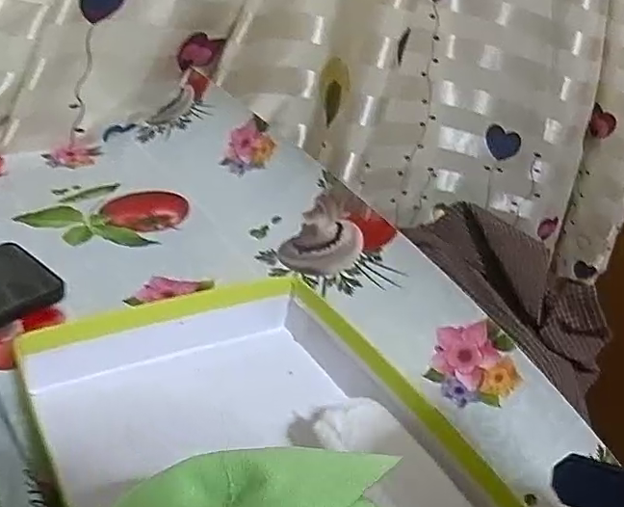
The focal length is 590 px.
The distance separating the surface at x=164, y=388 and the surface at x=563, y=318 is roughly 18.1 inches.
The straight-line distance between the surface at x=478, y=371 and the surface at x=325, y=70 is 15.6 inches.
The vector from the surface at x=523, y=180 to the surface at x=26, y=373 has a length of 27.3 inches.
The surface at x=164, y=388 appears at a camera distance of 10.7 inches.
